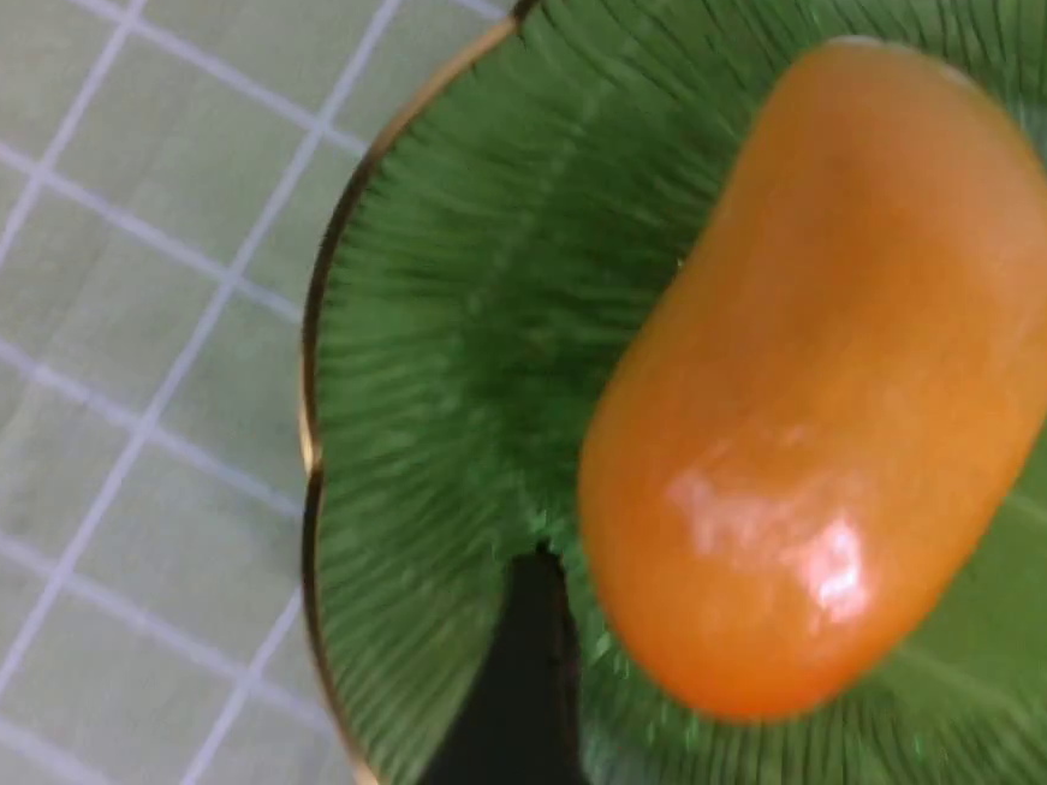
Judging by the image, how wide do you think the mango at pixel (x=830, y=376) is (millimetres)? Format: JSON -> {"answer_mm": 58}
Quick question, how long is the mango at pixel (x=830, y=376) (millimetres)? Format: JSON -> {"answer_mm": 102}
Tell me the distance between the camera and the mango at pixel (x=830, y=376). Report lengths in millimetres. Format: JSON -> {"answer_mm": 153}
